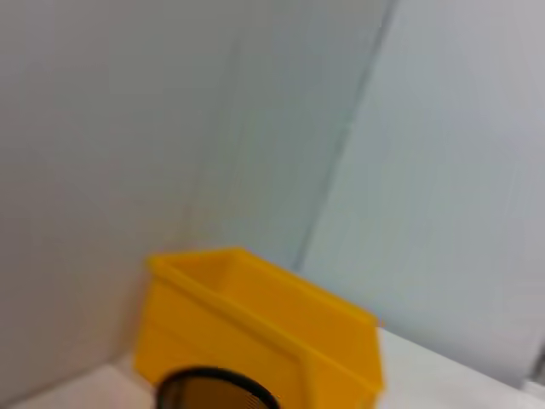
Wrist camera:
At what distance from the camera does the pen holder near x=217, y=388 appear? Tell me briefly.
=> Approximately 361 mm.
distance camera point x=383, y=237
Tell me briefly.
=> 861 mm.
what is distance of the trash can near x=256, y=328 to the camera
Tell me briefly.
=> Estimated at 421 mm.
